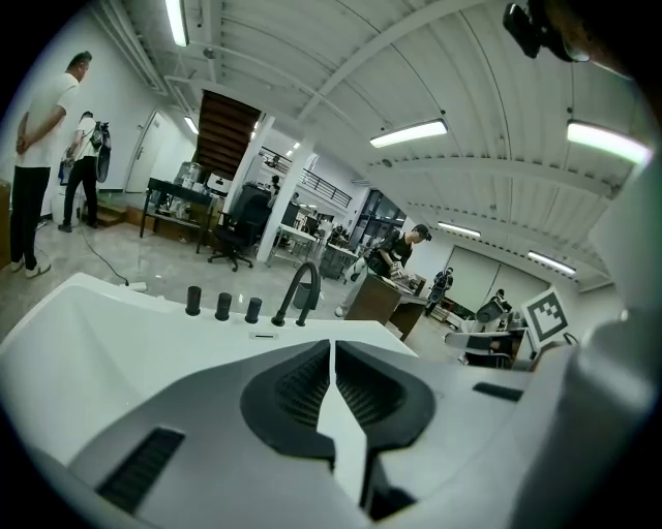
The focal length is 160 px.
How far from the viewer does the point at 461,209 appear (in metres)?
3.019

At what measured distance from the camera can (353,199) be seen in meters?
6.001

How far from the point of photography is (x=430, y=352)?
2.116m

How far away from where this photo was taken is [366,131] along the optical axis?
223.6 centimetres

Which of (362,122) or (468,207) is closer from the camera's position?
(362,122)

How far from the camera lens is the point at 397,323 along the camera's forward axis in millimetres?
1954

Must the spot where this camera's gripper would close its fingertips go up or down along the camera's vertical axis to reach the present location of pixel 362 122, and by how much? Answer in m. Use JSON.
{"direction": "up", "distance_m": 2.402}

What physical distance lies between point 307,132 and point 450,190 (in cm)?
314.3

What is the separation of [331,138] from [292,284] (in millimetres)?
3494

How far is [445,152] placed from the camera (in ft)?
5.867

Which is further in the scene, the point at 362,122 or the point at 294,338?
the point at 362,122

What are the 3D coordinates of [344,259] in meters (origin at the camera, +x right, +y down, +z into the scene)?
(0.431, -0.113, 4.086)

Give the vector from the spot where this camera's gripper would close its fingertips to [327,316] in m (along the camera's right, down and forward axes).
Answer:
(-0.024, 0.657, 1.934)

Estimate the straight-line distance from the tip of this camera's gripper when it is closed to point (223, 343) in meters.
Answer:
0.466

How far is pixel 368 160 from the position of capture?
3.183 metres

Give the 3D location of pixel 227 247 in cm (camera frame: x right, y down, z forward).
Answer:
(-172.8, -28.5, 238.9)

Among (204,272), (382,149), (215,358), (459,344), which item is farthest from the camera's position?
(382,149)

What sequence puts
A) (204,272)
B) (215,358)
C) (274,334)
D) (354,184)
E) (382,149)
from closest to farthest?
(215,358), (274,334), (204,272), (382,149), (354,184)

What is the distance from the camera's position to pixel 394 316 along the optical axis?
2014 millimetres

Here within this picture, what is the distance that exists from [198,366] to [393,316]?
219.5 cm

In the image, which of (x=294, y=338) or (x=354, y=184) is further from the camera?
(x=354, y=184)

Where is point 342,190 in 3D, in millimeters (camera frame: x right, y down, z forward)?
(579, -2984, 5969)

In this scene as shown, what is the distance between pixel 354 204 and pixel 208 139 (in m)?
5.228

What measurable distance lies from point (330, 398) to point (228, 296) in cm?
45.1

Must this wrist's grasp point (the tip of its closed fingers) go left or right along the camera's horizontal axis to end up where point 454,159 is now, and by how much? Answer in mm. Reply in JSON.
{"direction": "right", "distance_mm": 1933}

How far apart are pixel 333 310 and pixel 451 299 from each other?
441.1cm

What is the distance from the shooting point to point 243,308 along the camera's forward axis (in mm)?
1448
